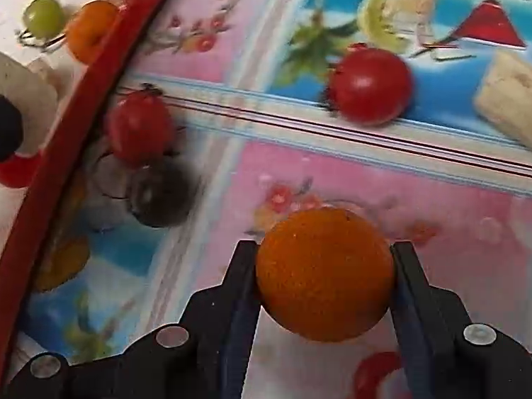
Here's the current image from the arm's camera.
[request] Splitting the image with a vertical line between the red tomato at pixel (x=139, y=125) and the orange at pixel (x=324, y=266), is the orange at pixel (x=324, y=266) in the left or right part?
[reply] right
[request] If the green fruit at pixel (x=44, y=19) tows the red tomato at pixel (x=139, y=125) behind it, which way is the pair heading in the image, right or left?
[reply] left
[request] If the orange at pixel (x=324, y=266) and the green fruit at pixel (x=44, y=19) were both pushed rightward across the camera's view, which of the green fruit at pixel (x=44, y=19) or the orange at pixel (x=324, y=266) would be in the lead?
[reply] the orange
